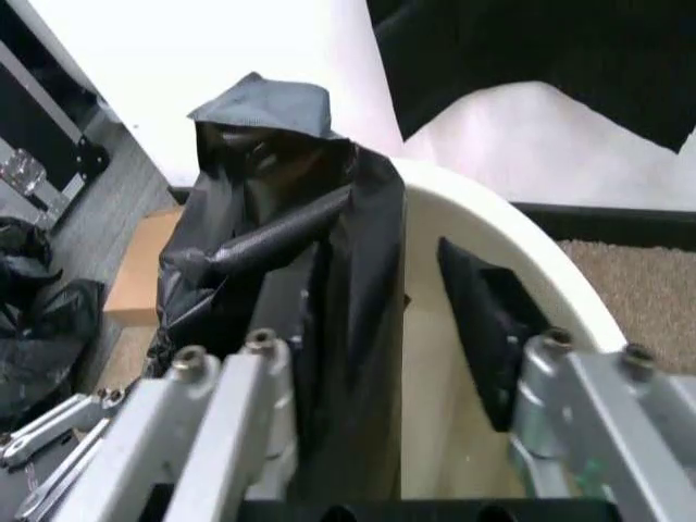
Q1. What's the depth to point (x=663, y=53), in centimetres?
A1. Looks like 27.1 cm.

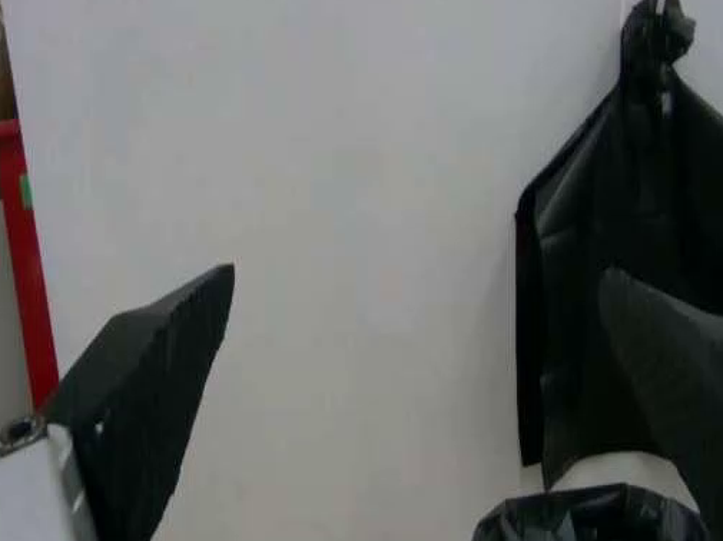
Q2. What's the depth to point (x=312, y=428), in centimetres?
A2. Looks like 63.0 cm.

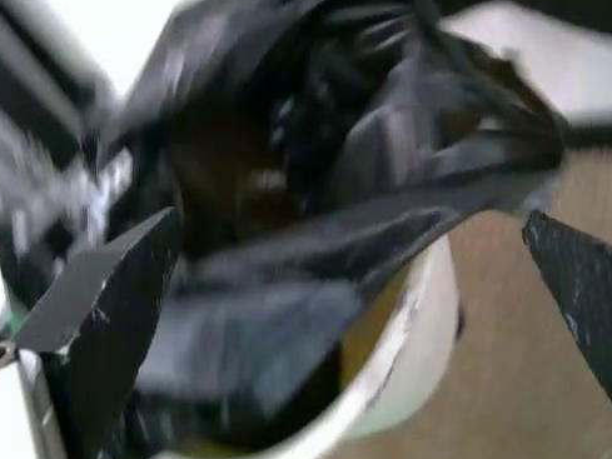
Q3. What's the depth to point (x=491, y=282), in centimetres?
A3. Looks like 56.4 cm.

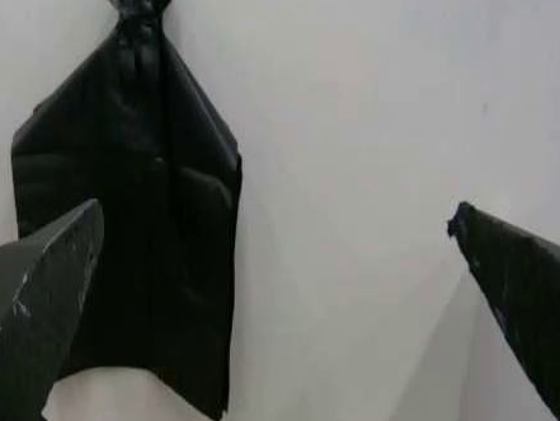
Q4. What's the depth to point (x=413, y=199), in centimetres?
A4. Looks like 58.0 cm.

